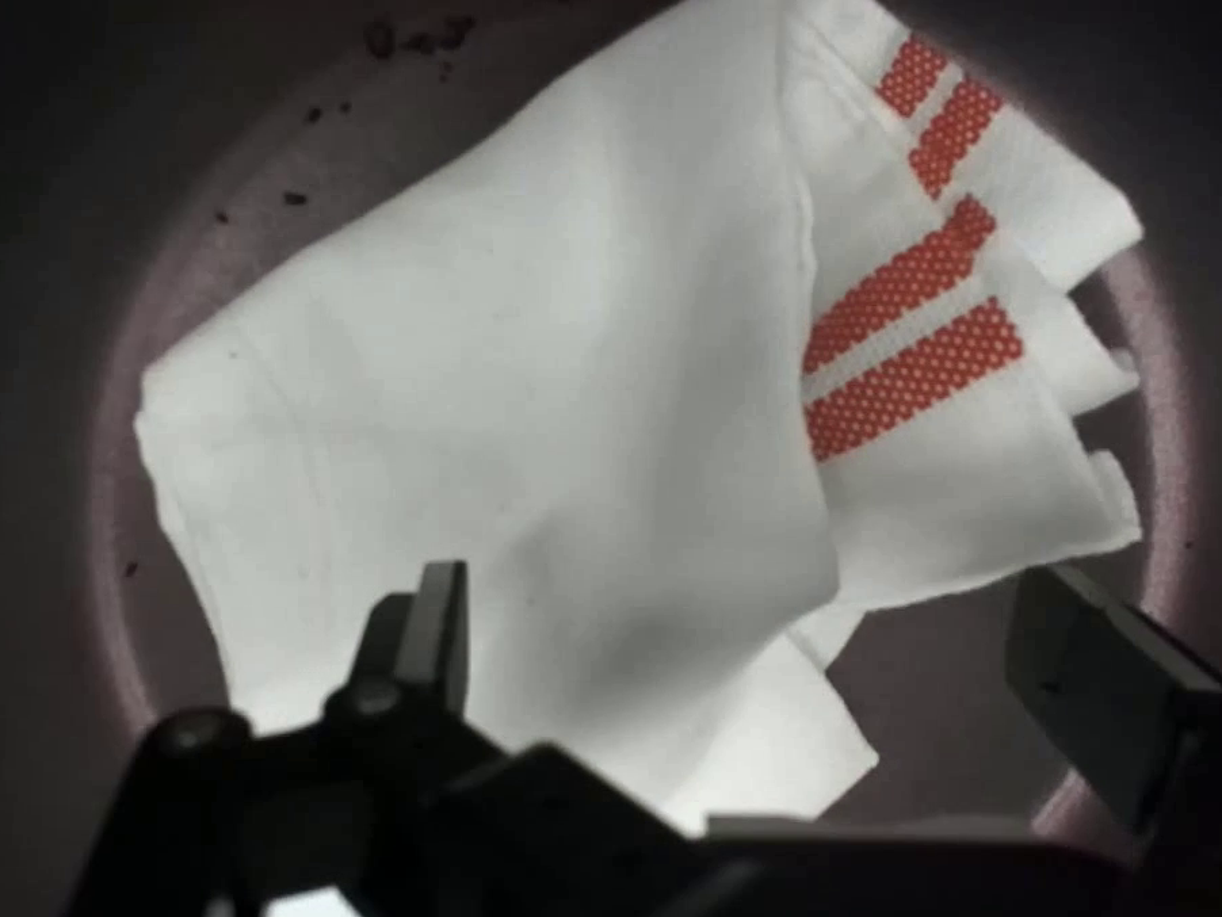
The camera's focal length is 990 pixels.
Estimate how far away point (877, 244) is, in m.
0.161
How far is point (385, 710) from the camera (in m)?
0.111
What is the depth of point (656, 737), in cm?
20.1
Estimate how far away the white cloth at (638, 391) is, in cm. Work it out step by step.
Real size ≈ 13.3 cm
Edge pixels: (475, 148), (821, 664)
Size in pixels = √((821 − 475)² + (664 − 148)²) = 621 px
Depth = focal length × real size / size in pixels = 990 × 13.3 / 621 = 21.2 cm
